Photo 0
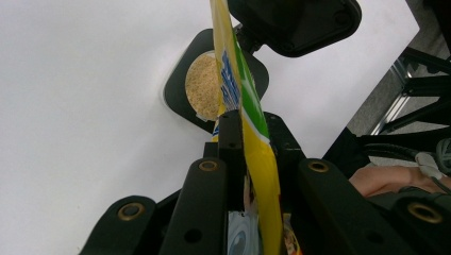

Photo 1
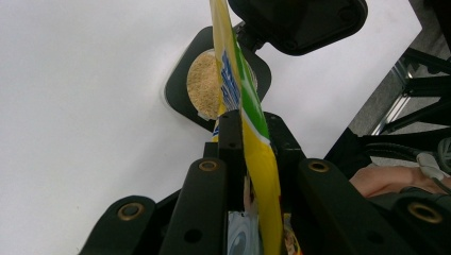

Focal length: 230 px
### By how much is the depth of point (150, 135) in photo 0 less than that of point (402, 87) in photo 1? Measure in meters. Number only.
1.093

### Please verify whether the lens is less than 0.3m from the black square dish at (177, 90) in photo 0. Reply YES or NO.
YES

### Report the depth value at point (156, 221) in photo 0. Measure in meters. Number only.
0.063

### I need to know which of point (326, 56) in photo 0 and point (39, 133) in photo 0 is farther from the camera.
point (326, 56) in photo 0

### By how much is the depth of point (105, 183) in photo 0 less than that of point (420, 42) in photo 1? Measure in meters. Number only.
1.030

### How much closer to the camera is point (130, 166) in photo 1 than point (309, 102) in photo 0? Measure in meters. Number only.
0.068

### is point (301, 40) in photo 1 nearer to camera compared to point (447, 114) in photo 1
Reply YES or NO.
YES

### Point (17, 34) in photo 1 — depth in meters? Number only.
0.202

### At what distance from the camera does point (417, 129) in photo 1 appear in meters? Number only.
1.328

